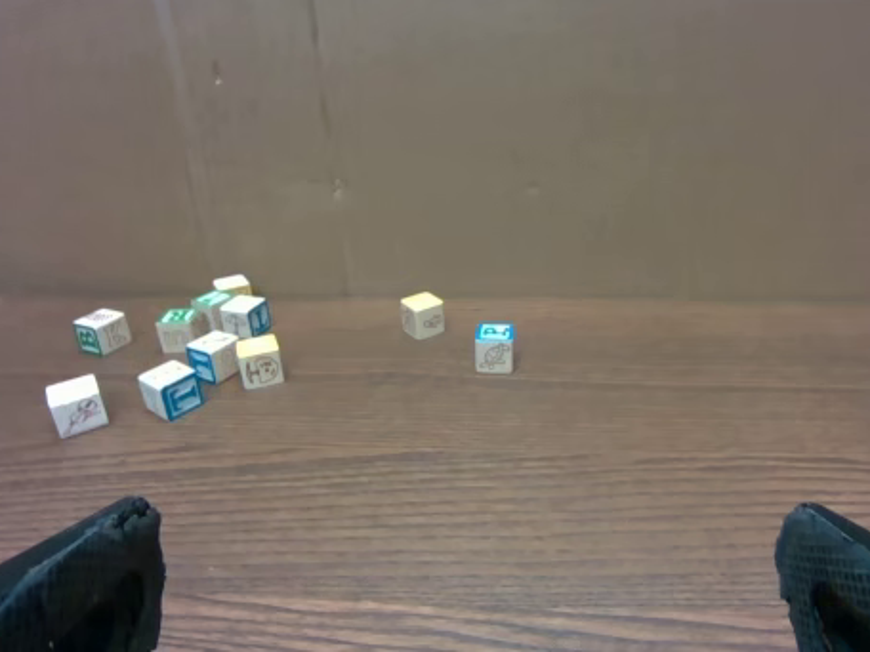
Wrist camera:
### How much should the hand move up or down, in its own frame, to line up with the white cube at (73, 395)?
0.161 m down.

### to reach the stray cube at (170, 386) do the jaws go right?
No.

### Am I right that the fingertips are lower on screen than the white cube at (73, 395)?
Yes.

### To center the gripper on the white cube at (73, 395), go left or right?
Left.

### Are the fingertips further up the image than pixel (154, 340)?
No.

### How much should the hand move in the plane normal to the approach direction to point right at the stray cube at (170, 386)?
0.227 m left, 0.164 m down.

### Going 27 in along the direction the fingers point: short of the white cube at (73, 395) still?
No.

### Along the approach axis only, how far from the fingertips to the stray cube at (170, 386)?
Approx. 0.303 m.

